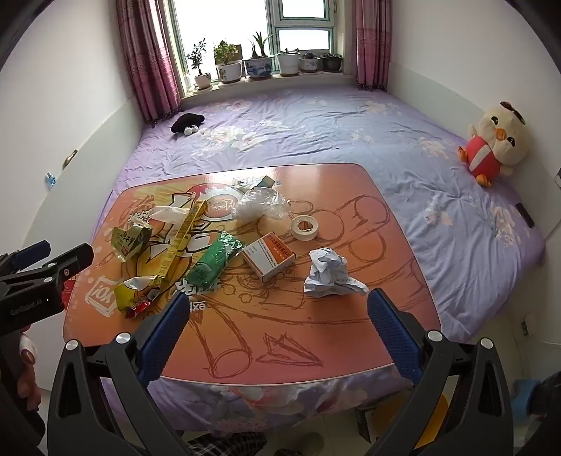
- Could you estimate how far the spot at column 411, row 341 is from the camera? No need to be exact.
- About 6 centimeters from the camera.
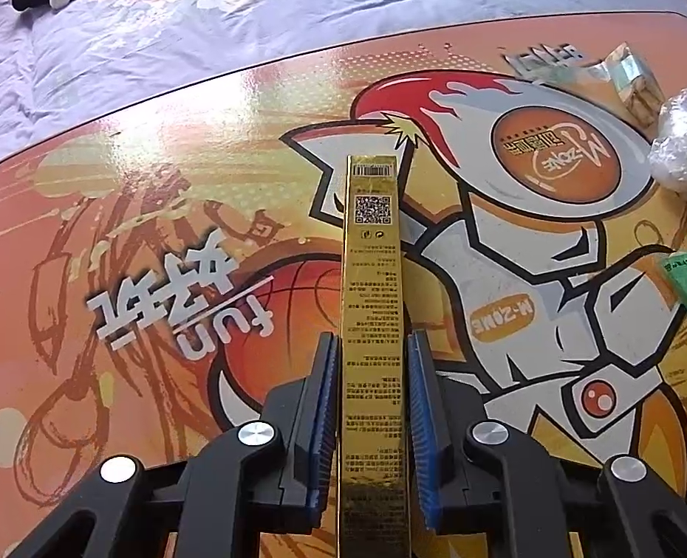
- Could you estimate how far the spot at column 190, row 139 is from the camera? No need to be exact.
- About 18 centimeters from the camera.
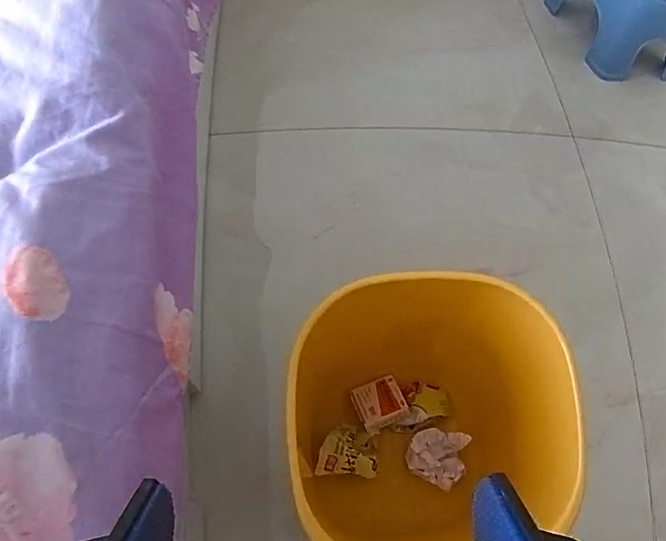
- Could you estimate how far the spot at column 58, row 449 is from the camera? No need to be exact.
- About 25 centimeters from the camera.
